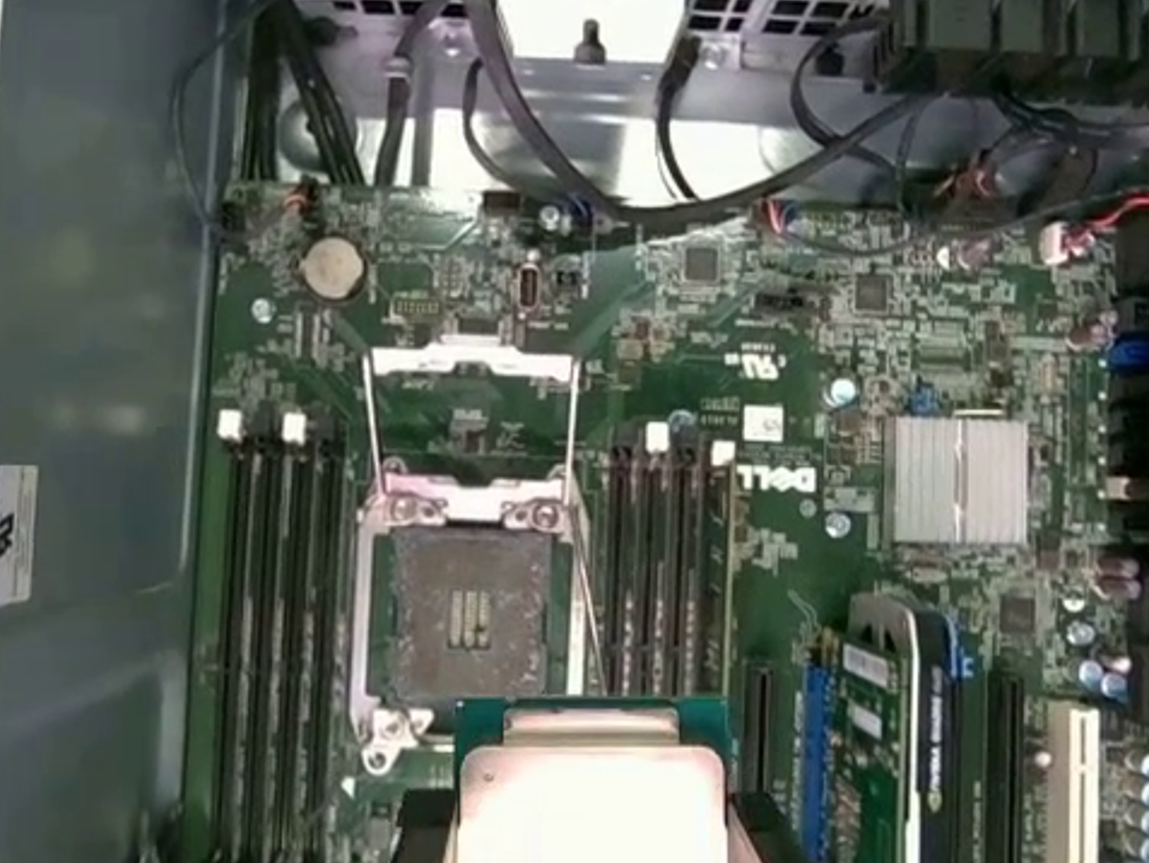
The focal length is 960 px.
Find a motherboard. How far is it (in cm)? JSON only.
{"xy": [774, 461], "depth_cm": 32.0}
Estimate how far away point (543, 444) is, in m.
0.319
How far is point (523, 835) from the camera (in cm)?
14.8
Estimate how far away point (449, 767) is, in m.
0.311
